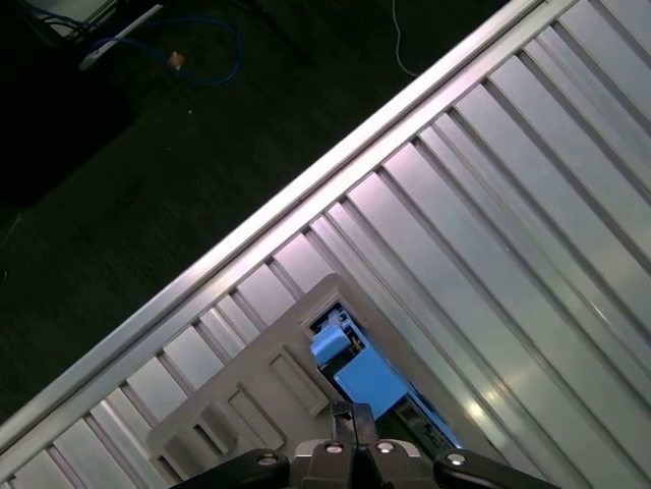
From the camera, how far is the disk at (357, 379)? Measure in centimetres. 17.9
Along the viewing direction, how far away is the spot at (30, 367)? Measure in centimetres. 113.7
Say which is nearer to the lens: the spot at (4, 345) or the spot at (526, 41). spot at (526, 41)
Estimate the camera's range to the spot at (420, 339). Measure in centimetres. 33.0
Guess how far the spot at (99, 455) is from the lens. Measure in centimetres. 32.7
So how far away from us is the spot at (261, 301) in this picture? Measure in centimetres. 33.3
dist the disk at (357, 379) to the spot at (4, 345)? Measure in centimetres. 136.1
